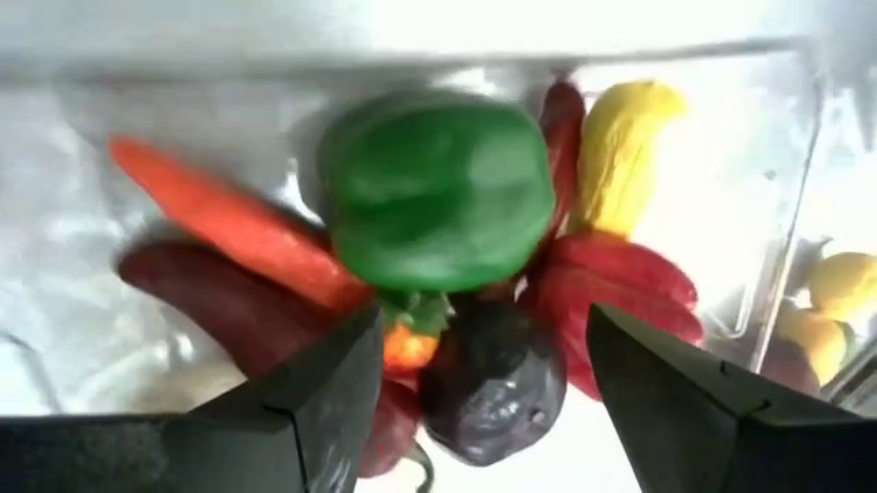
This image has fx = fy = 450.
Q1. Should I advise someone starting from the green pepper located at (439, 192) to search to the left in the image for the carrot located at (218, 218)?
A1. yes

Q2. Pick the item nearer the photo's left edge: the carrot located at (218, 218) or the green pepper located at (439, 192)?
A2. the carrot

